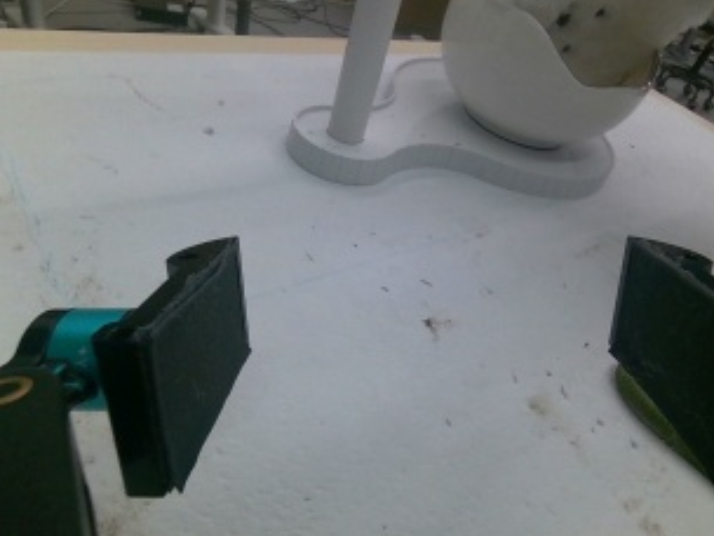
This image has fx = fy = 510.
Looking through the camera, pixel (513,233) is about 0.271 meters away.
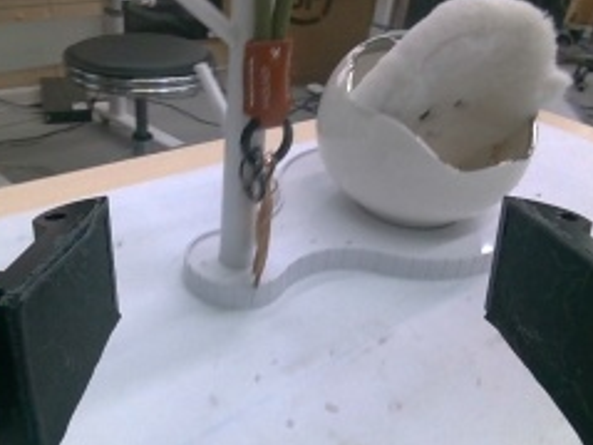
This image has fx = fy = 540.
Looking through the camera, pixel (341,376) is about 0.254 meters away.
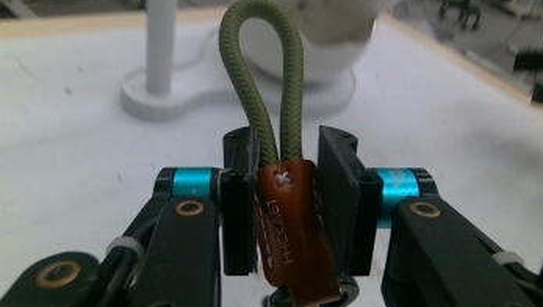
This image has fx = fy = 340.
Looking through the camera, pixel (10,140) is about 0.216 meters away.
